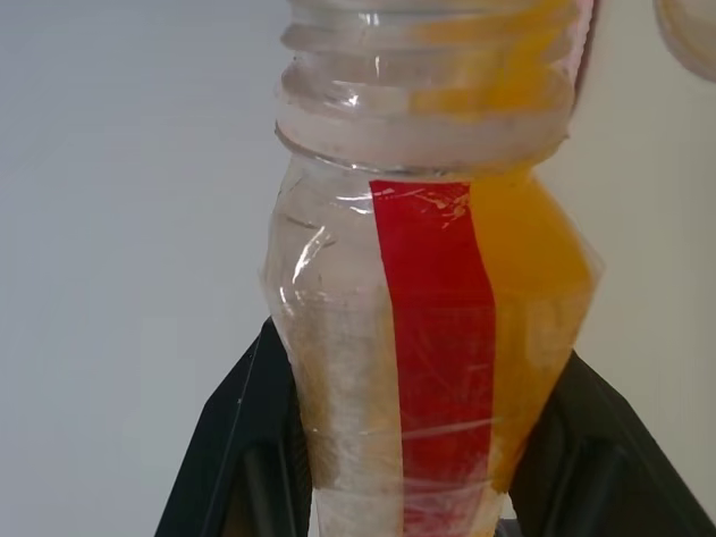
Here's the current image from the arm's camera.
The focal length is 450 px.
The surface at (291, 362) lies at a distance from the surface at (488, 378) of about three centimetres.
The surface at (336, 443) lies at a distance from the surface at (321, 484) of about one centimetre.
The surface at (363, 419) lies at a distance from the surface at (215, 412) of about two centimetres.
